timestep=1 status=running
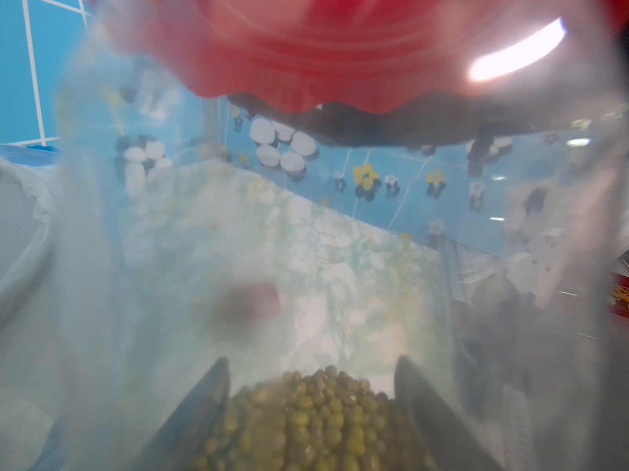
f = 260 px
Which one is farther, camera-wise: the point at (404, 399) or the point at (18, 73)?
The point at (18, 73)
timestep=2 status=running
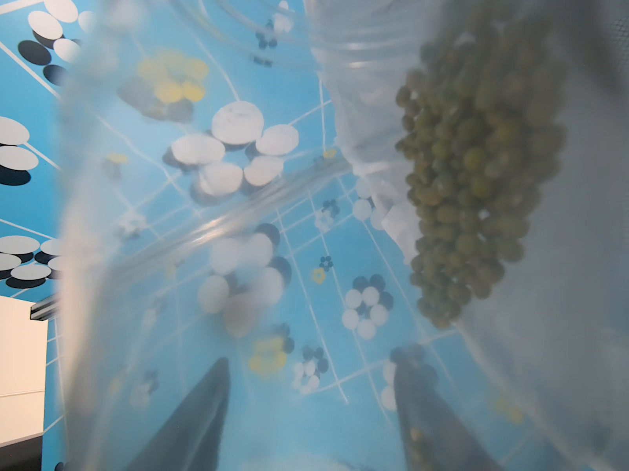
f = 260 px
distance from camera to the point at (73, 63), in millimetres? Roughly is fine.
310 millimetres
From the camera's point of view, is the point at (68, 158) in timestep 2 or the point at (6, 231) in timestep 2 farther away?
The point at (6, 231) in timestep 2
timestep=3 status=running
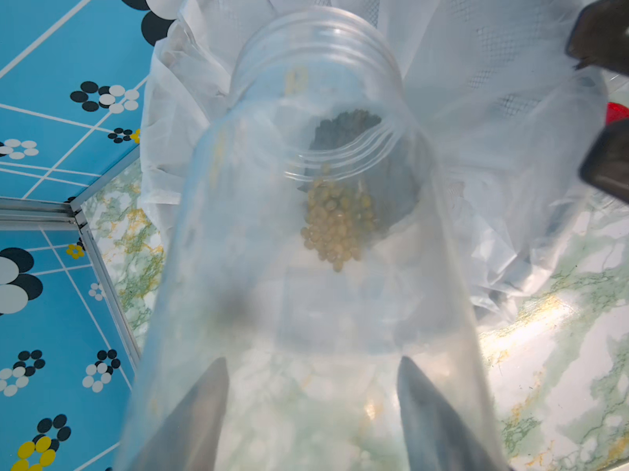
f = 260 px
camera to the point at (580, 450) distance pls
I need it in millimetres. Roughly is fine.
354 millimetres
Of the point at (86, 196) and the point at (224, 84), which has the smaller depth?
The point at (224, 84)
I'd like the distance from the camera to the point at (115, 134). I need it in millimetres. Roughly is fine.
443 millimetres
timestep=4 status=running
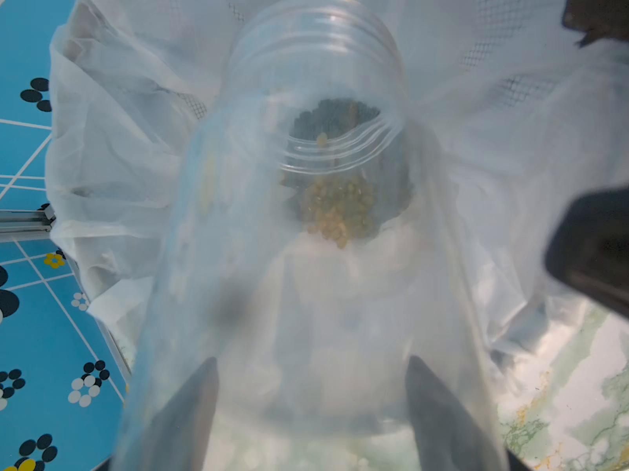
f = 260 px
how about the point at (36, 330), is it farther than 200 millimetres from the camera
Yes
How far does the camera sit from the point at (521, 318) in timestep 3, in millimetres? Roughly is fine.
364 millimetres
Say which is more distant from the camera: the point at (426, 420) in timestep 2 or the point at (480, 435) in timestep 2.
The point at (480, 435) in timestep 2
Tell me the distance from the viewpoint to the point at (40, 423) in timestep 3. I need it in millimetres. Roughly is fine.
369 millimetres
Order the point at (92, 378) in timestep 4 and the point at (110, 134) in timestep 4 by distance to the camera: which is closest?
The point at (110, 134) in timestep 4
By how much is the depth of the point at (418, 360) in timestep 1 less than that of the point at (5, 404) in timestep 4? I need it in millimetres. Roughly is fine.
163 millimetres
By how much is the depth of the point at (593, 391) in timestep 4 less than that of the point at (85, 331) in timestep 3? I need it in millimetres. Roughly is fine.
134 millimetres
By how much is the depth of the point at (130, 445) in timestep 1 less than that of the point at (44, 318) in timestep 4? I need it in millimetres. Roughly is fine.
307 millimetres
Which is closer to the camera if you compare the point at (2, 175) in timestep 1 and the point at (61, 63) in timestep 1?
The point at (2, 175) in timestep 1
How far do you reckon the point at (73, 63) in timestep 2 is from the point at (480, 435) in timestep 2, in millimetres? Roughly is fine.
535 millimetres
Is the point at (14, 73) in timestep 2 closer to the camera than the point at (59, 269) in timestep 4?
Yes
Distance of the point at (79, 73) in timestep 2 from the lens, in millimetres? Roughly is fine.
311 millimetres
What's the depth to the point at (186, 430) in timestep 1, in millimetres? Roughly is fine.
66 millimetres
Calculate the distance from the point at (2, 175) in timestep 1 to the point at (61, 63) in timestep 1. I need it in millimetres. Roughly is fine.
377 millimetres
